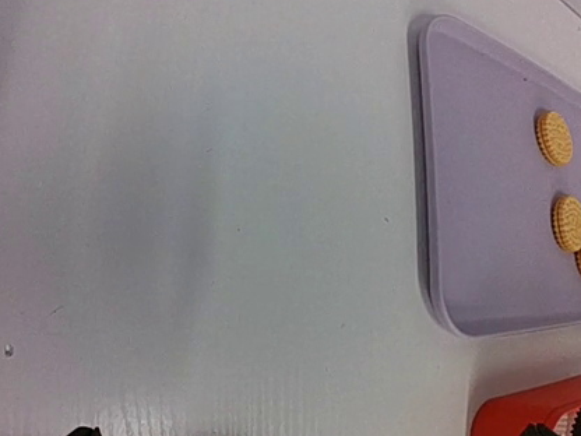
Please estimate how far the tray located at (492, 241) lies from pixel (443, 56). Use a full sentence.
The direct distance between the tray located at (492, 241) and pixel (443, 56) works out to 13.2 cm.
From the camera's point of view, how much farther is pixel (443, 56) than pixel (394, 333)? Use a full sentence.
In this image, pixel (443, 56) is behind pixel (394, 333) by roughly 5.3 cm.
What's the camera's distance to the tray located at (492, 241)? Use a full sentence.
The distance from the camera to the tray located at (492, 241) comes out to 30.5 cm.
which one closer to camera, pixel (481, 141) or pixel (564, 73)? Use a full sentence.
Depth-wise, of pixel (481, 141) and pixel (564, 73), the nearer is pixel (481, 141).
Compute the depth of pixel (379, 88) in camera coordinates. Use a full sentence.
The range from the camera to pixel (379, 88) is 27.4 cm.
